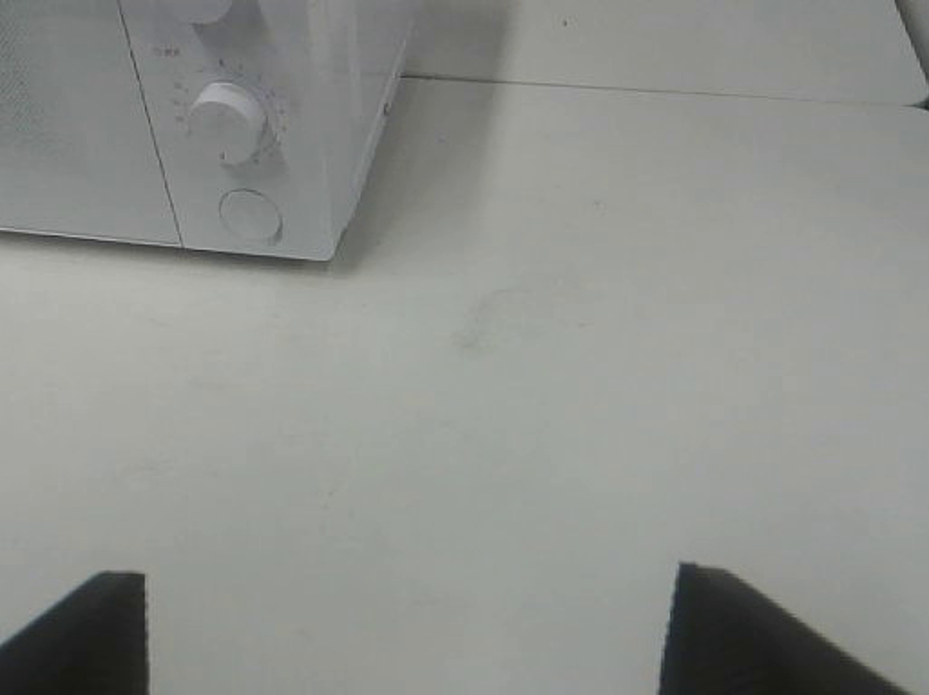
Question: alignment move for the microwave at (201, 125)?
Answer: left by 9.5 cm, up by 3.8 cm

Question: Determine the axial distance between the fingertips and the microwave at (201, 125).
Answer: approx. 37.5 cm

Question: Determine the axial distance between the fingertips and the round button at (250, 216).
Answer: approx. 41.9 cm

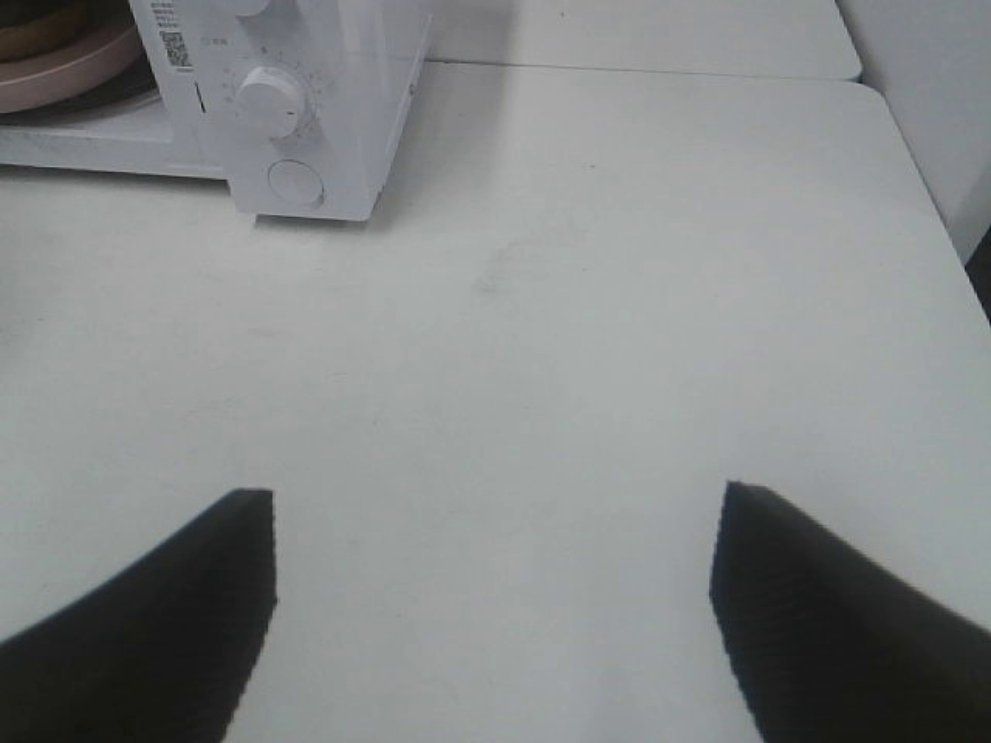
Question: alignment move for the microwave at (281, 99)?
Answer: left by 11.5 cm, up by 4.3 cm

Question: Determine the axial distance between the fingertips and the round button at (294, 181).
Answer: approx. 41.0 cm

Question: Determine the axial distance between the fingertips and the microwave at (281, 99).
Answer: approx. 36.4 cm

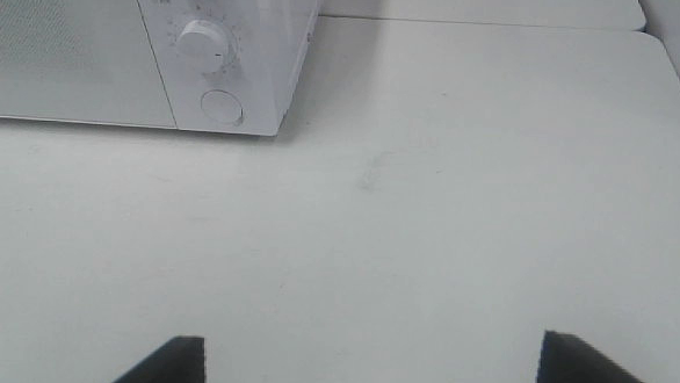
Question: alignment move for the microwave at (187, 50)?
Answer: left by 13.4 cm, up by 3.9 cm

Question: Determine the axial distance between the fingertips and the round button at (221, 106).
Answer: approx. 41.0 cm

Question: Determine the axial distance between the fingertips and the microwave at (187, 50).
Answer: approx. 36.8 cm

